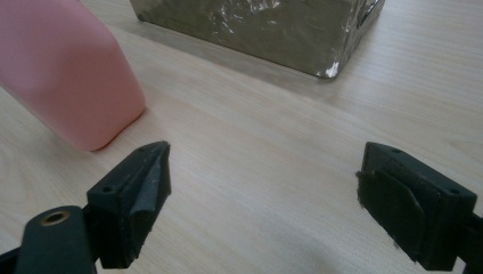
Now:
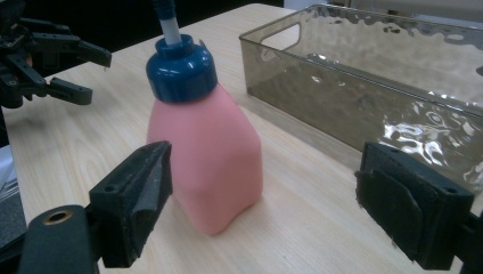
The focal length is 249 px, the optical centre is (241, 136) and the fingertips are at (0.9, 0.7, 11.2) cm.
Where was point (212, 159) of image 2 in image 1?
[47, 55]
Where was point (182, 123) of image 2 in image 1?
out of view
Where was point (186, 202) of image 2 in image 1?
[33, 108]
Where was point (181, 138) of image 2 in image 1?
out of view
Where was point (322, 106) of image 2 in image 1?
[212, 18]
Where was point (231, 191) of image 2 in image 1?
[95, 97]
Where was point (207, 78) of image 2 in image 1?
out of view
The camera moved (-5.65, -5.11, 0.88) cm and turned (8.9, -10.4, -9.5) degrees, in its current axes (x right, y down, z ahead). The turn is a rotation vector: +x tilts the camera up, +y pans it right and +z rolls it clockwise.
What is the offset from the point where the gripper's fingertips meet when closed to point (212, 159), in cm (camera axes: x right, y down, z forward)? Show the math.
Match in image 1: (47, 55)
Lens distortion: small
With the camera's turn undone = (47, 55) rotated by (-8.9, 10.4, 9.5) degrees = (127, 79)
Shift in x = 127 - 212 = -85 px
Pixels from centre = 127 - 241 = -114 px
Depth = (focal length * move right - pixels from centre * move ahead) / shift = (249 * (-5.65) - (-114) * 0.88) / (-85) = (-1406.85 - (-100.32)) / (-85) = -1306.53 / (-85) = 15.4 cm
Right of the camera = (x - centre x) * depth / focal length = (212 - 241) * 15.4 / 249 = -1.8 cm
Down from the camera = (y - centre y) * depth / focal length = (159 - 136) * 15.4 / 249 = 1.4 cm
Offset = (right, down, depth) - fingertips = (-1.8, 1.4, 15.4) - (0.9, 0.7, 11.2) = (-2.7, 0.7, 4.2) cm
Would the fingertips close on that exact spot? no
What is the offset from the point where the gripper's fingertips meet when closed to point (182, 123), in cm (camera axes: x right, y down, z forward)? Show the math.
Match in image 1: out of view, so can't triangulate
Depth ~ 13.7 cm
Right of the camera = (x - centre x) * depth / focal length = (182 - 241) * 13.7 / 249 = -3.2 cm
Down from the camera = (y - centre y) * depth / focal length = (123 - 136) * 13.7 / 249 = -0.7 cm
Offset = (right, down, depth) - fingertips = (-3.2, -0.7, 13.7) - (0.9, 0.7, 11.2) = (-4.1, -1.4, 2.5) cm
Would the fingertips close on that exact spot? no
